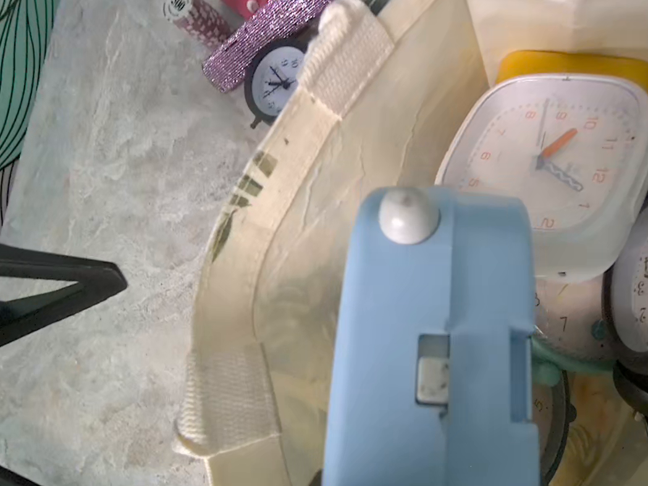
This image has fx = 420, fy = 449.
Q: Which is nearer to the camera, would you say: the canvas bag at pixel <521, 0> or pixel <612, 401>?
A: The canvas bag at pixel <521, 0>.
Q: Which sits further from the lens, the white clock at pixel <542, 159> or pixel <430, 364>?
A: The white clock at pixel <542, 159>.
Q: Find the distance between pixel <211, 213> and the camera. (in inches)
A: 20.5 inches.
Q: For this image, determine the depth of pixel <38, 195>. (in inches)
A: 26.4 inches.
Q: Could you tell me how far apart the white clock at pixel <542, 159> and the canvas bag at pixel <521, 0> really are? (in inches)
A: 2.7 inches.
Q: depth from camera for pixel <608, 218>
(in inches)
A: 6.2 inches.
